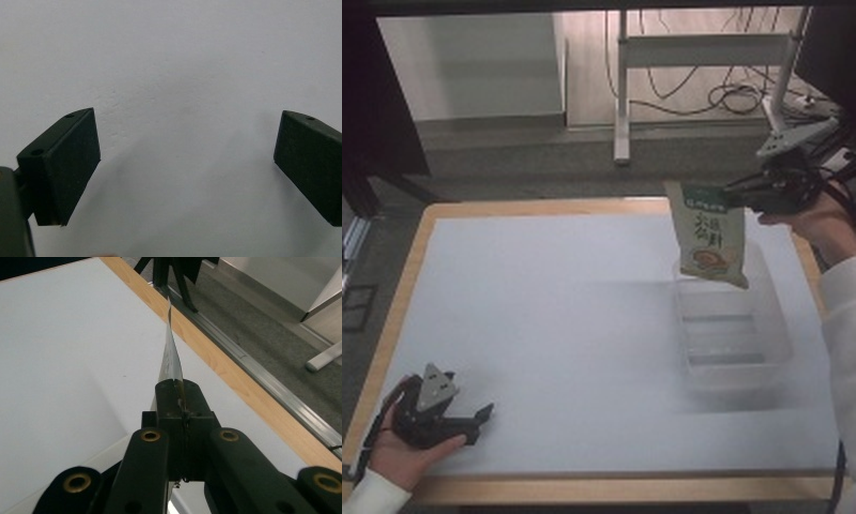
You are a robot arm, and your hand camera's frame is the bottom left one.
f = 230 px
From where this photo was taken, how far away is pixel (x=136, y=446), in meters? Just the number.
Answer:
0.068
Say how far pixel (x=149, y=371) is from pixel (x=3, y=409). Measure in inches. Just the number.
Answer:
8.8
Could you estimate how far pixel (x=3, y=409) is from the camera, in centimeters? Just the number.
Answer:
31.7
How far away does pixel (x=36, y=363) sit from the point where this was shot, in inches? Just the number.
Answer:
14.4
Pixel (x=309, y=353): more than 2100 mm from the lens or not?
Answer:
no
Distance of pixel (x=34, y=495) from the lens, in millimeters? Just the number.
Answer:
266
